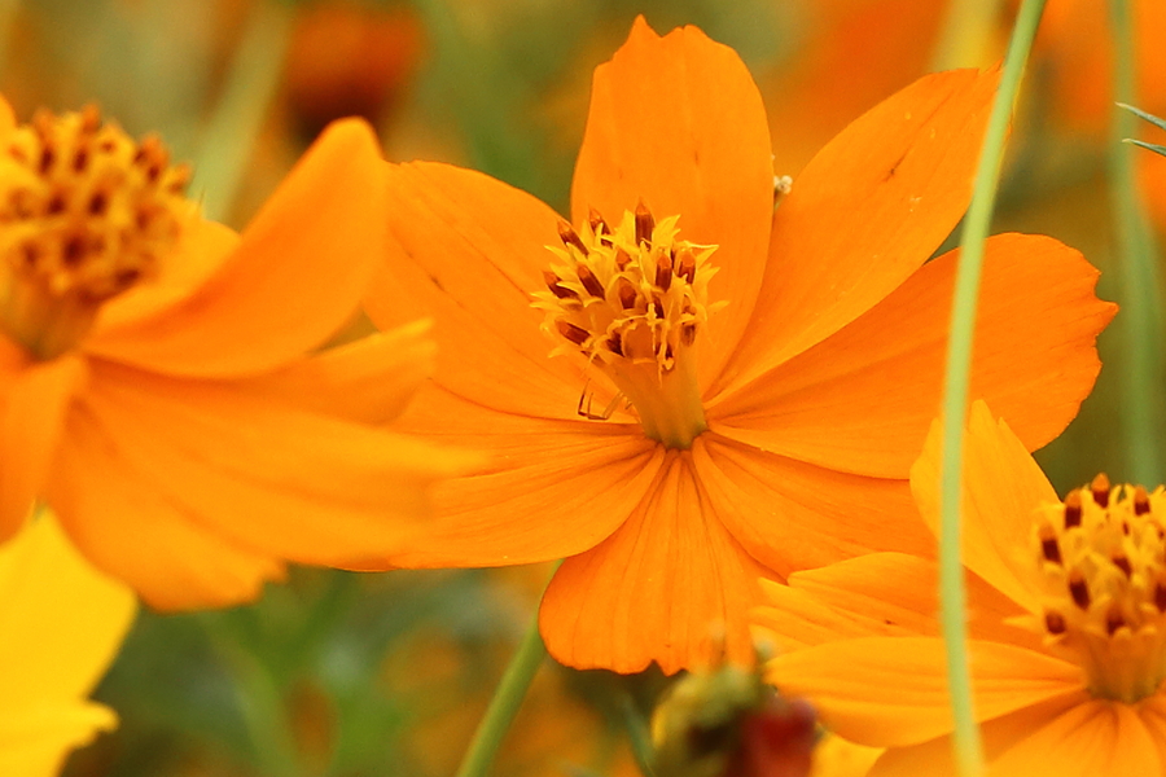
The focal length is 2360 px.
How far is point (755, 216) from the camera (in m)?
0.182
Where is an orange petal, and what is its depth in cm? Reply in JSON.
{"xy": [907, 354], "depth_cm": 17.5}
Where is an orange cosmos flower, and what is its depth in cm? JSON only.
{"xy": [705, 351], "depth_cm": 19.3}
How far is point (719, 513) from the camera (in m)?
0.171
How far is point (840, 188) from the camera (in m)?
0.180
